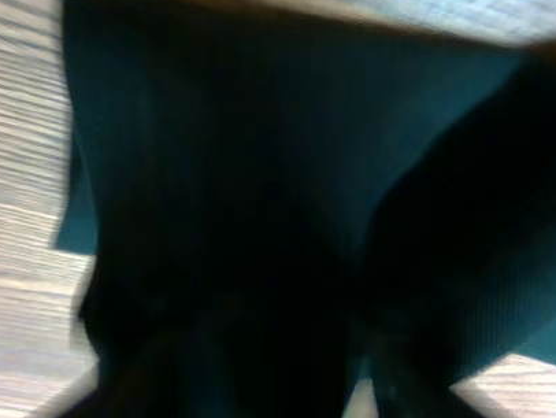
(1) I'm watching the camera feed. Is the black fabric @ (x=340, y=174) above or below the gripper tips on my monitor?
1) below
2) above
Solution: 2
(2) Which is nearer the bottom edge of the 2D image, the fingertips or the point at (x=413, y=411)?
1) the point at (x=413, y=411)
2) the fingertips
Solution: 1
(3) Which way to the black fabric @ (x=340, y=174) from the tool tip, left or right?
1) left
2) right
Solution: 2
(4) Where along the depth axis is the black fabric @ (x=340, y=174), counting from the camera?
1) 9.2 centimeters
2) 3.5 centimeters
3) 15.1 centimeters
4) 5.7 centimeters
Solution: 3
